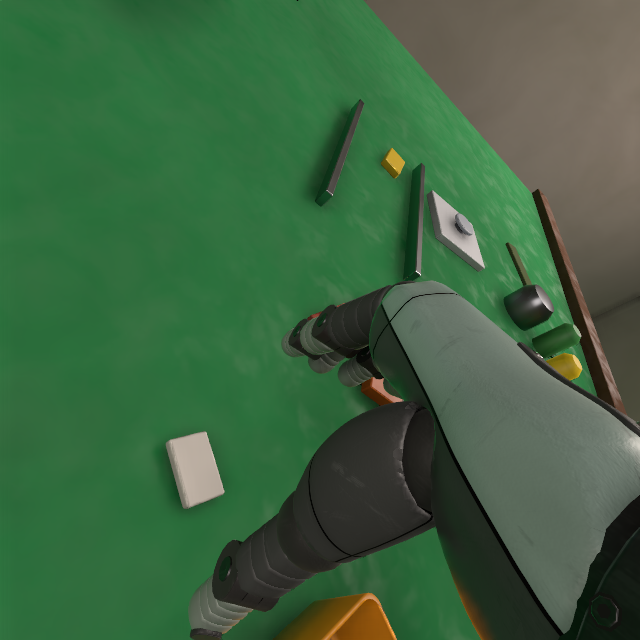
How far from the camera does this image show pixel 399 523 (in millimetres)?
97

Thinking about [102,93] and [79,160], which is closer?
[79,160]

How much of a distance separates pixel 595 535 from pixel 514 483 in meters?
0.01

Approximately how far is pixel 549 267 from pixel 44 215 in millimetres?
1143

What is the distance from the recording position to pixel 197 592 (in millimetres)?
147

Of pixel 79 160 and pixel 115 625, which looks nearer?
pixel 115 625

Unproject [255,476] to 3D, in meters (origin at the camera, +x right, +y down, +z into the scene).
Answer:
(-0.043, 0.103, 0.298)

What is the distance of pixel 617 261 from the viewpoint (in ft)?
8.95

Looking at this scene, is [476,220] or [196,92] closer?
[196,92]

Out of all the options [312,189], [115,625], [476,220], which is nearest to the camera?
[115,625]

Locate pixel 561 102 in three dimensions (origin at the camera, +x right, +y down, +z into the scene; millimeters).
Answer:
(1186, -1068, 2215)

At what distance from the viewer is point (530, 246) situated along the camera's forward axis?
1117 millimetres

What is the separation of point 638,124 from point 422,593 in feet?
8.74

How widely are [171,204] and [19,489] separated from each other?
234mm

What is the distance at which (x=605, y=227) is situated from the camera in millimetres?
2599

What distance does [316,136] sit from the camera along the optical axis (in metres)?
0.61

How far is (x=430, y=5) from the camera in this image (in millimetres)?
2051

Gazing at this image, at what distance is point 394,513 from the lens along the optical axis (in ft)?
0.32

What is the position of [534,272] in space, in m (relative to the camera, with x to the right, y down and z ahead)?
(0.485, -0.108, 1.021)

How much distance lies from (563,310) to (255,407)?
0.93m

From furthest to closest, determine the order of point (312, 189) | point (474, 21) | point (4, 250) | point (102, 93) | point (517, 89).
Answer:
point (517, 89), point (474, 21), point (312, 189), point (102, 93), point (4, 250)

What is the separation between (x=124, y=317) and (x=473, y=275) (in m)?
0.60

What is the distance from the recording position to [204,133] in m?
0.45
